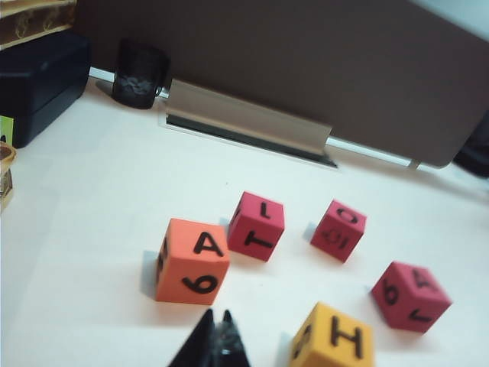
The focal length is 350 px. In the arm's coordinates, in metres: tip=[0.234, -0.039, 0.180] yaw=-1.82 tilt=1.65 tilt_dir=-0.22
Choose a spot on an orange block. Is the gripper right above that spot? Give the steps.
Orange block: at (191, 261)
Going straight down, the gripper lands: below the picture
Error right in the picture ≈ -0.009 m
Error up in the picture ≈ 0.157 m
Picture right, in the arm's axes = (cos(yaw), sin(yaw)) = (cos(-1.82), sin(-1.82)) = (-0.247, -0.969)
Picture up, in the arm's axes = (-sin(yaw), cos(yaw)) = (0.969, -0.247)
Move = error right × picture right + error up × picture up = -0.009 × (-0.247, -0.969) + 0.157 × (0.969, -0.247) = (0.154, -0.030) m
Target = tip + move = (0.234, -0.039) + (0.154, -0.030) = (0.388, -0.069) m
Length of the move = √(0.154² + (-0.030)²) = 0.157 m
Lined up (within 0.02 m)? 0.157 ≥ 0.02, so no
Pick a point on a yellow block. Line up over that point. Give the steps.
Yellow block: at (334, 339)
Going straight down, the gripper lands: below the picture
Error right in the picture ≈ 0.109 m
Error up in the picture ≈ 0.120 m
Picture right, in the arm's axes = (cos(yaw), sin(yaw)) = (cos(-1.82), sin(-1.82)) = (-0.247, -0.969)
Picture up, in the arm's axes = (-sin(yaw), cos(yaw)) = (0.969, -0.247)
Move = error right × picture right + error up × picture up = 0.109 × (-0.247, -0.969) + 0.120 × (0.969, -0.247) = (0.089, -0.135) m
Target = tip + move = (0.234, -0.039) + (0.089, -0.135) = (0.323, -0.174) m
Length of the move = √(0.089² + (-0.135)²) = 0.162 m
Lined up before moving (within 0.02 m)? 0.162 ≥ 0.02, so no
